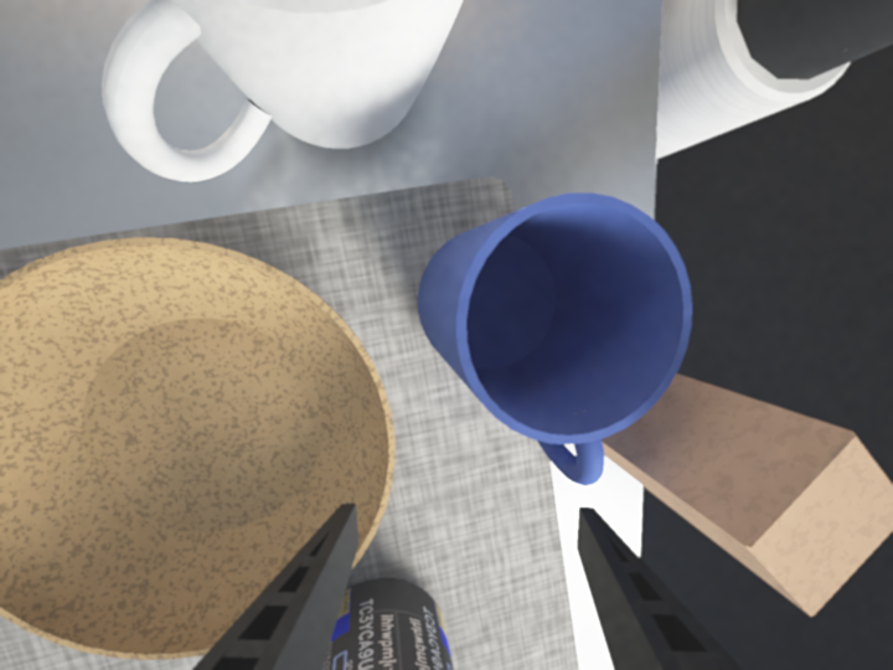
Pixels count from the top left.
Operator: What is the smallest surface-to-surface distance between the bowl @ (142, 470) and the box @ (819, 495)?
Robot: 9.0 centimetres
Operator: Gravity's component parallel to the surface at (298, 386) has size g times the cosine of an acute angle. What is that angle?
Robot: 90 degrees
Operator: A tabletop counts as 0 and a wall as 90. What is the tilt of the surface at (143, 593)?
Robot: 49 degrees
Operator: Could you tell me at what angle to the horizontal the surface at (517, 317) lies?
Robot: 0 degrees
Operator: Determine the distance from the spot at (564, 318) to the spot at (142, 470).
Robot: 21.4 centimetres
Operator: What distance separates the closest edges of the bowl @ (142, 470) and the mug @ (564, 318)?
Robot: 2.7 centimetres
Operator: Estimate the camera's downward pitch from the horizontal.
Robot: 77 degrees
